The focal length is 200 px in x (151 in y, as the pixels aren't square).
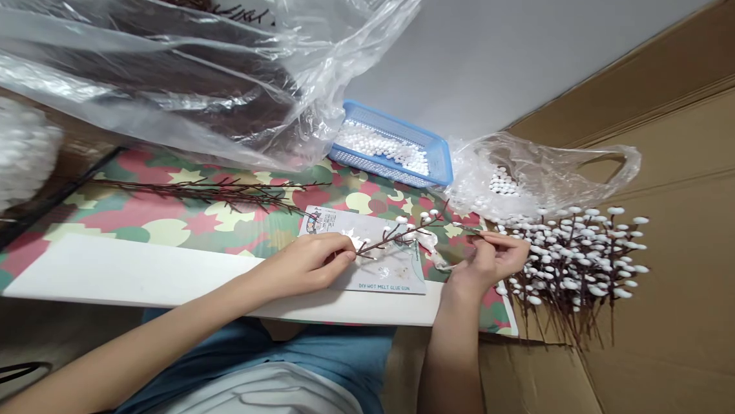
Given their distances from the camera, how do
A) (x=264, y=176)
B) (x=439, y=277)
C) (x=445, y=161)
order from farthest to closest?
(x=445, y=161)
(x=439, y=277)
(x=264, y=176)

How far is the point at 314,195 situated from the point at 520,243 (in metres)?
0.28

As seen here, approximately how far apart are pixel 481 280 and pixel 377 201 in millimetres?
213

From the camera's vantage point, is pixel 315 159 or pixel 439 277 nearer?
pixel 315 159

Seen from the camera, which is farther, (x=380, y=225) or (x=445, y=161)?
(x=445, y=161)

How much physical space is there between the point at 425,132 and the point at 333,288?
1.492 feet

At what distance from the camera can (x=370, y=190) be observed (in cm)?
37.9

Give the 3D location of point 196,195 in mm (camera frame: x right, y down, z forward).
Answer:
(-216, -19, 237)

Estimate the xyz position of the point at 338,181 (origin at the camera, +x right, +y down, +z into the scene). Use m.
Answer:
(-0.054, -0.062, 0.358)

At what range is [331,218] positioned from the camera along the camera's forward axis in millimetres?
305

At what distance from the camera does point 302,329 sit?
424 mm

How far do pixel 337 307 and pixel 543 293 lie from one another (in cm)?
39.7

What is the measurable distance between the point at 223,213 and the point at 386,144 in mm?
361

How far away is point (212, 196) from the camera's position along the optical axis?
244 millimetres

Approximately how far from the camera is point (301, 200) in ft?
1.00

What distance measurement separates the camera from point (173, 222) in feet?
0.73

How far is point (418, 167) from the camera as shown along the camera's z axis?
0.46m

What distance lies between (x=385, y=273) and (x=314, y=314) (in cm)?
11.5

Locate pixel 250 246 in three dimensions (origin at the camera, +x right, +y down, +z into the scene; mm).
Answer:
(-147, 65, 242)

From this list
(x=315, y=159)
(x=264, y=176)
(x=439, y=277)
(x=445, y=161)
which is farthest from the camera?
(x=445, y=161)

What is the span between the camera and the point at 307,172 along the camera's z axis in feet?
1.09

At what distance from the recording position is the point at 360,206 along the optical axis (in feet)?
1.14
